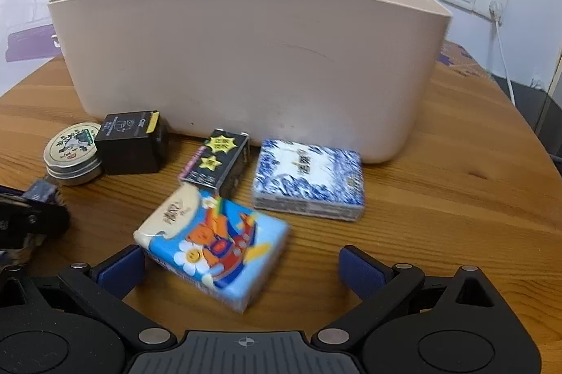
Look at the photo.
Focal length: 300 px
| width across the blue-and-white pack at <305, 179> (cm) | 6.2 |
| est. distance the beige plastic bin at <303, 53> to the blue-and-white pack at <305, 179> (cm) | 7.0 |
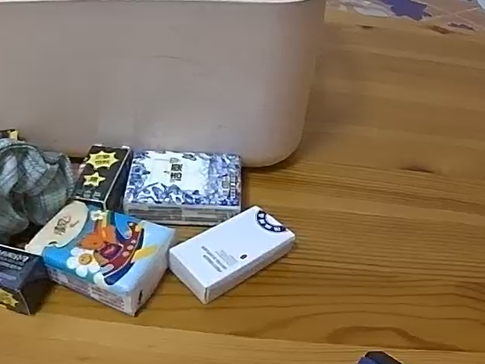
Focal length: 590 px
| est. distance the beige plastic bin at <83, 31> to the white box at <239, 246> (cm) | 13.9 |
